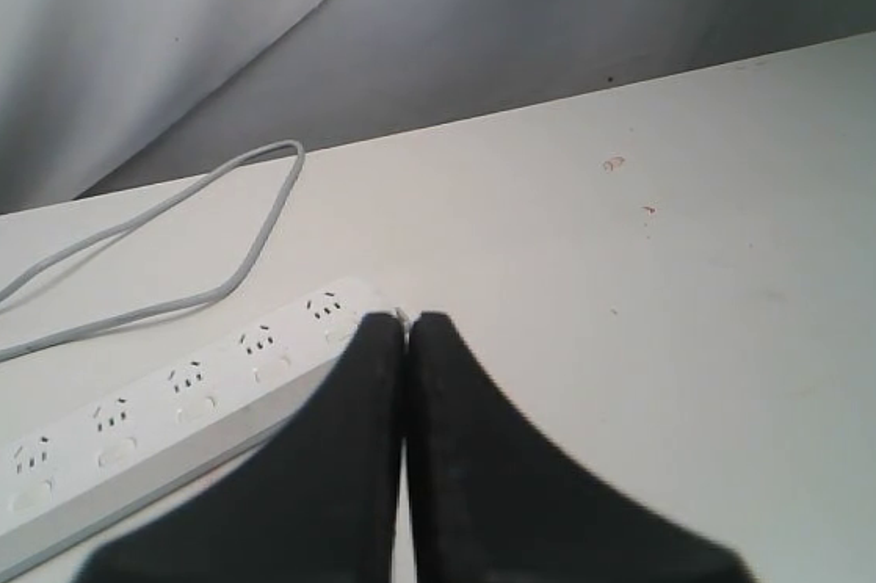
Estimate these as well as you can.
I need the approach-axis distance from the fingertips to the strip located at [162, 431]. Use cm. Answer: 22.6 cm
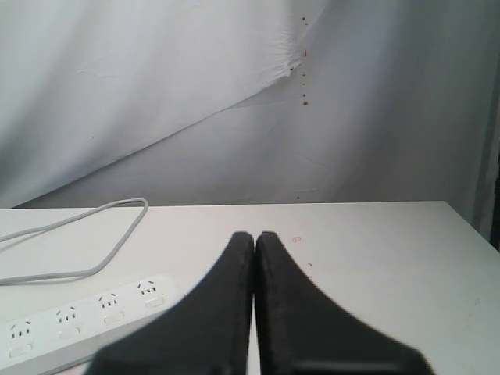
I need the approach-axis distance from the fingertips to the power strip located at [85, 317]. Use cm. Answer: 21.9 cm
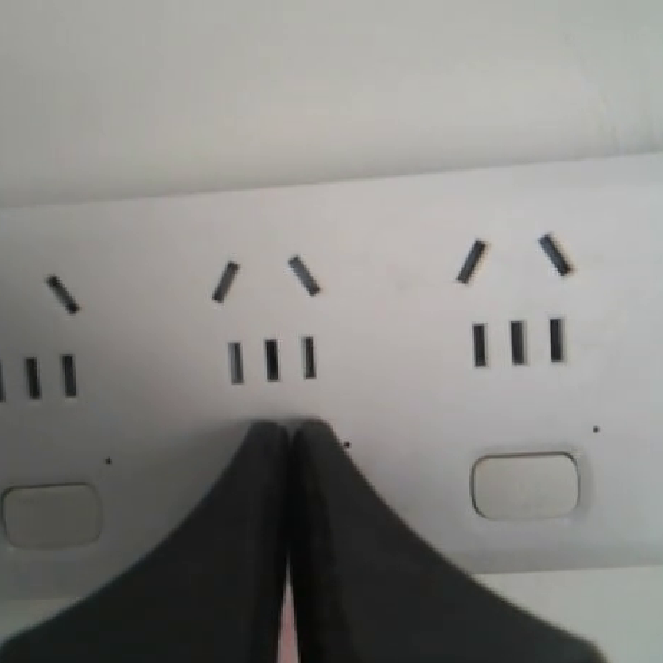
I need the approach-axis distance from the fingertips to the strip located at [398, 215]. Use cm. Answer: 1.3 cm
